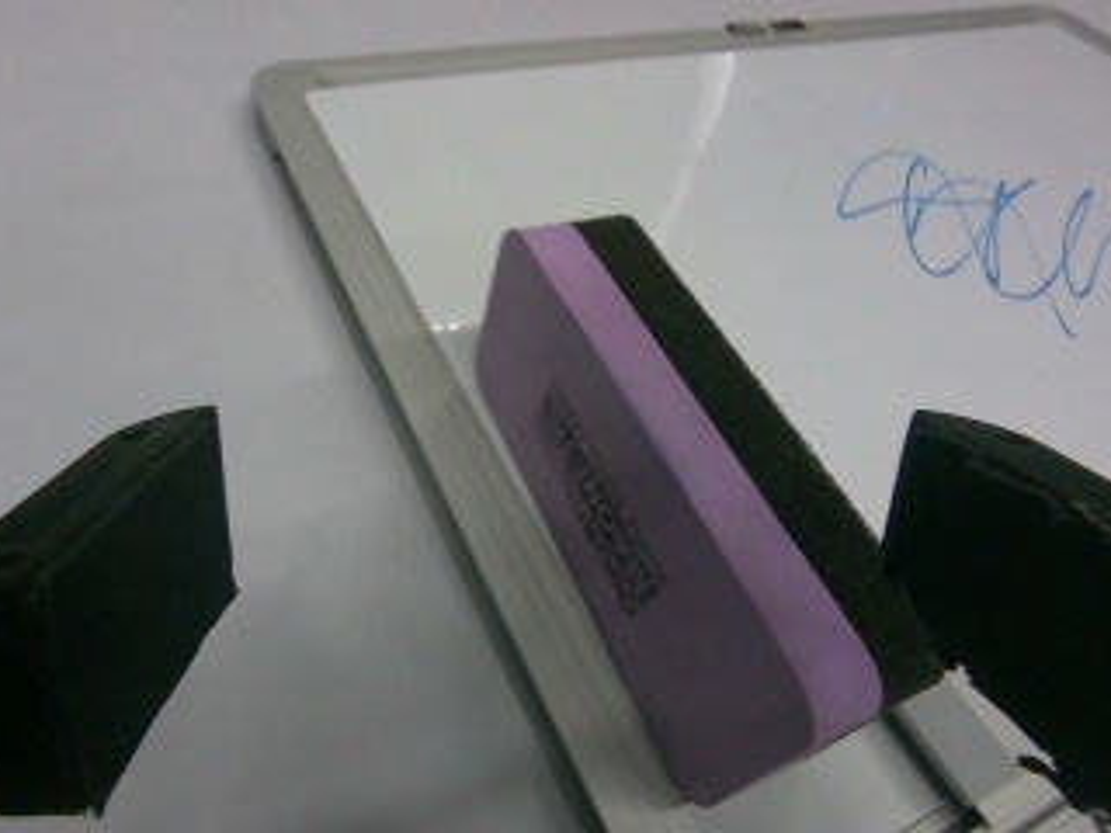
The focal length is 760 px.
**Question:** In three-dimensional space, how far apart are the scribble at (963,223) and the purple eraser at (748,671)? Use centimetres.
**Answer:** 23.3 cm.

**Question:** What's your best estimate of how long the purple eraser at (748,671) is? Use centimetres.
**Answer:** 11.0 cm.

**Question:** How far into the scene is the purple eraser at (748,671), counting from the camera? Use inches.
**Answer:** 4.7 in.

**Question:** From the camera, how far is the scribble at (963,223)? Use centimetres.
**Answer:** 27.5 cm.

